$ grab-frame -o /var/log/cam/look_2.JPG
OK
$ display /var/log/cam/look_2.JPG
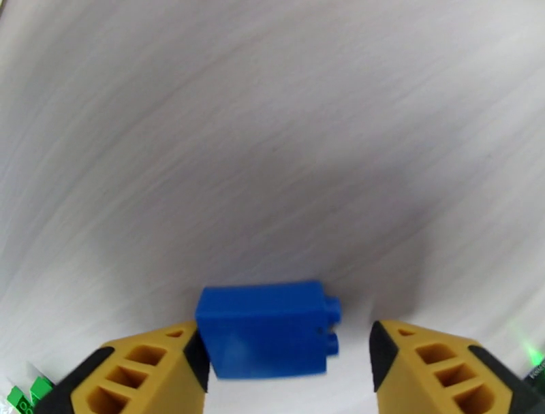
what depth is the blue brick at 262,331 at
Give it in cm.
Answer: about 7.4 cm
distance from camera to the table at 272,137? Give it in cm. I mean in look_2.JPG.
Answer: about 7.3 cm
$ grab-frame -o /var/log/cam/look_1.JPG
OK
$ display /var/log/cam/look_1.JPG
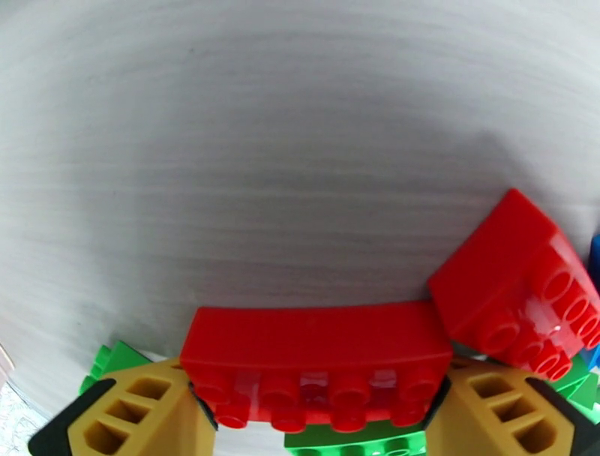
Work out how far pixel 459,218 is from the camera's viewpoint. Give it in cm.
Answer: about 6.4 cm
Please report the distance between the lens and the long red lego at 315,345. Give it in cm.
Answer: about 6.7 cm
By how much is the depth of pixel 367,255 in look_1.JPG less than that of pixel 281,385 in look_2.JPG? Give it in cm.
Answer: 3.1 cm
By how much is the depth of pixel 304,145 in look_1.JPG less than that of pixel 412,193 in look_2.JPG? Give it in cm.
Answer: 2.2 cm
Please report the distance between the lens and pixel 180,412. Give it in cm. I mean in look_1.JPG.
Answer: about 6.0 cm
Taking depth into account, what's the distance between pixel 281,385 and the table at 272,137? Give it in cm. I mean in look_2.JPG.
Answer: about 9.6 cm
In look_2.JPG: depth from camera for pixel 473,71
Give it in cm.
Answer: about 6.9 cm
